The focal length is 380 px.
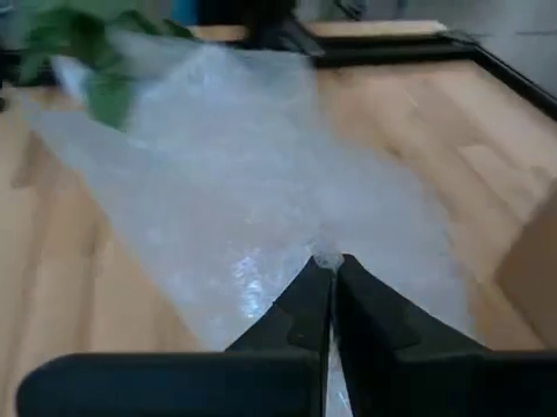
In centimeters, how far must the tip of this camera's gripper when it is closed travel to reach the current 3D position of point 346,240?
22.6

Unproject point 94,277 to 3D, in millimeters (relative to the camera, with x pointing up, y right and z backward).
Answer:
(-56, -149, -313)

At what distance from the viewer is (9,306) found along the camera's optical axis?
11.52 inches

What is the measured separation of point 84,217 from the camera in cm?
36.3

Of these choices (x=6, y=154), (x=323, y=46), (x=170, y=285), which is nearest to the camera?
(x=170, y=285)

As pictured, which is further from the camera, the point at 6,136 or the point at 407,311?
the point at 6,136

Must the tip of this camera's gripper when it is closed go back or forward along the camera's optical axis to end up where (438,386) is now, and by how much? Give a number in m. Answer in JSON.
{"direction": "back", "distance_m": 0.064}

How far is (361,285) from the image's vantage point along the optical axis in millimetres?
82

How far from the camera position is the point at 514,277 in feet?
0.997

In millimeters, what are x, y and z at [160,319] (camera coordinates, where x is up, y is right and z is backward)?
(-84, -89, -289)

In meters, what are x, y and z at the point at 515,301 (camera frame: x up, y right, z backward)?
(-0.076, 0.194, -0.297)

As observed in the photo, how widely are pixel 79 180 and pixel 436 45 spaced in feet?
1.978

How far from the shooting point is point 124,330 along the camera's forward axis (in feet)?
0.914

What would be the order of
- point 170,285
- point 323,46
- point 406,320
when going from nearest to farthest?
point 406,320 → point 170,285 → point 323,46

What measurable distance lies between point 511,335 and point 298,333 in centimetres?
28.1

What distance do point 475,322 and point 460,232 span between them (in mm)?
98

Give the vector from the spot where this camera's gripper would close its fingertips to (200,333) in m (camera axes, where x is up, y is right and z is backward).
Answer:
(-0.072, -0.072, -0.169)

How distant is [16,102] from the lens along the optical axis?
0.497 metres

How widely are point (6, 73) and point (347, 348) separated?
59.1 cm

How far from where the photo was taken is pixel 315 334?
2.44 inches

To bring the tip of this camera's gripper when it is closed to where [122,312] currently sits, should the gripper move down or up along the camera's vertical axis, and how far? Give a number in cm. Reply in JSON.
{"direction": "down", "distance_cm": 6.0}

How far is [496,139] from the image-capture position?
18.31 inches

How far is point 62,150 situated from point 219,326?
29.4 cm

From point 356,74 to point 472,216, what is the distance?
1.030 feet

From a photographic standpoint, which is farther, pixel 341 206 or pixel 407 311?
pixel 341 206

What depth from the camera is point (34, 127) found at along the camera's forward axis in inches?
18.28
